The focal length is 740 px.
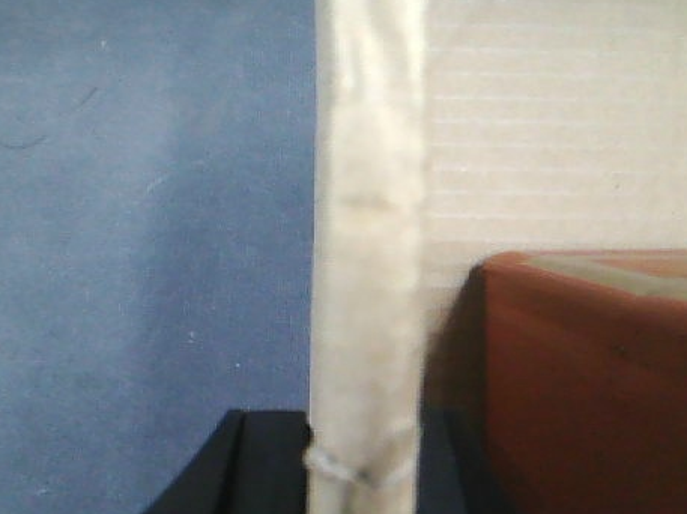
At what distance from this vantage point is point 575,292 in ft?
0.52

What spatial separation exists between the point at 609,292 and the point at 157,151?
0.54 m

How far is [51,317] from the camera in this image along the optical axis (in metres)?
0.54

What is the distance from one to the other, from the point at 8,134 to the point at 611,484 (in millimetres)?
601

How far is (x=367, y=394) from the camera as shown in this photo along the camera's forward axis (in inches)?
3.26

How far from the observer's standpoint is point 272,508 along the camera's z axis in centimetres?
8.7

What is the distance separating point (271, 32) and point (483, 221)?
1.723ft

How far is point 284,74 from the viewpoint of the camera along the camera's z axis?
70.1cm

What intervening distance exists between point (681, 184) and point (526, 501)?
13.6 cm

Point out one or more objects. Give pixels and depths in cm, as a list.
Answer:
- smaller red-brown box (633, 445): 14.0 cm

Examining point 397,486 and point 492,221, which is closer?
point 397,486

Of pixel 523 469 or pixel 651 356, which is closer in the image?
pixel 651 356

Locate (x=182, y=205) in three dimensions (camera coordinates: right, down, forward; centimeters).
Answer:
(-13.4, -4.3, 61.2)

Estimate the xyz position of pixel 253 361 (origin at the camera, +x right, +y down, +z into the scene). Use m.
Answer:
(-0.067, 0.078, 0.553)

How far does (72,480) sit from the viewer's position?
1.609ft

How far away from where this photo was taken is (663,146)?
268 millimetres

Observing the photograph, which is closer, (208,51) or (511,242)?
(511,242)

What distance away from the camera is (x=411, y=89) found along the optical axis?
83 millimetres
